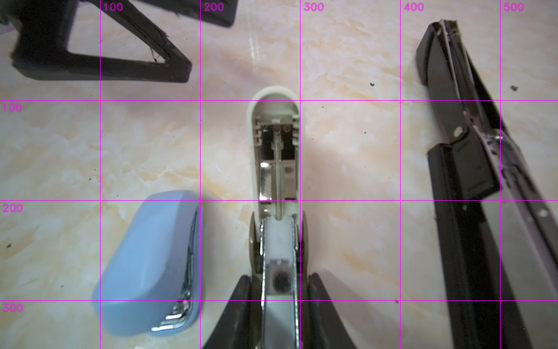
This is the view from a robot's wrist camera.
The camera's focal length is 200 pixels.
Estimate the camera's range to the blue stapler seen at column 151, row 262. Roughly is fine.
about 7 cm
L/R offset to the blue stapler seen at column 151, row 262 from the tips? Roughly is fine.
5 cm to the left
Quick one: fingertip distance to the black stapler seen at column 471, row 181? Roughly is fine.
about 12 cm
